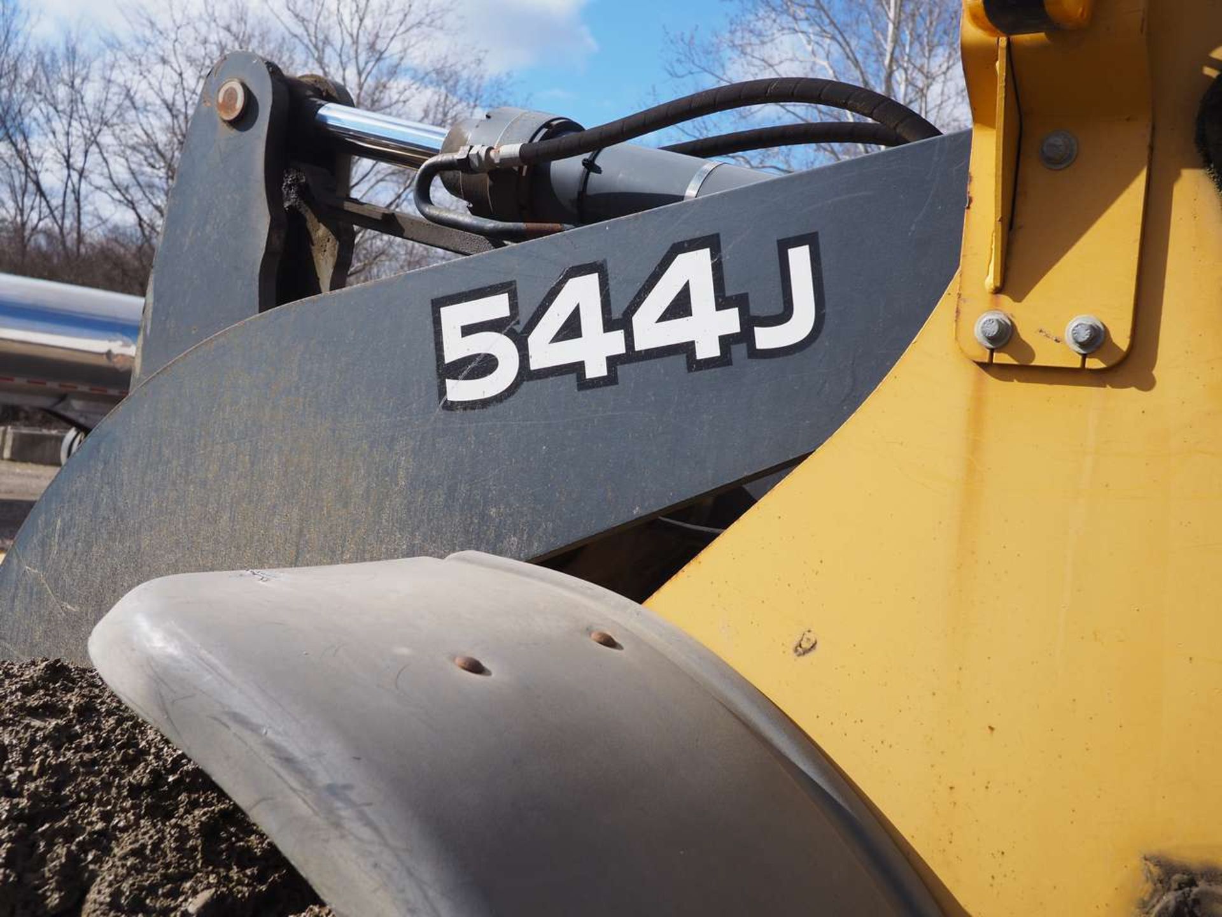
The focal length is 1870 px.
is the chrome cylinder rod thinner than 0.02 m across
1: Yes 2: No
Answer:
2: No
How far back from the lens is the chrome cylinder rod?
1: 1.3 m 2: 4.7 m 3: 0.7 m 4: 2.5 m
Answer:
4: 2.5 m
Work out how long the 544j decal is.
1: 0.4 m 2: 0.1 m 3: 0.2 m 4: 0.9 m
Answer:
1: 0.4 m
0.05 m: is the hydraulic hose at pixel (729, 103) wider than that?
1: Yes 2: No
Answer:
2: No
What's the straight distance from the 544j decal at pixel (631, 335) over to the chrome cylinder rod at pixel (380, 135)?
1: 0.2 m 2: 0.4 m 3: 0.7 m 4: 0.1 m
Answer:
3: 0.7 m
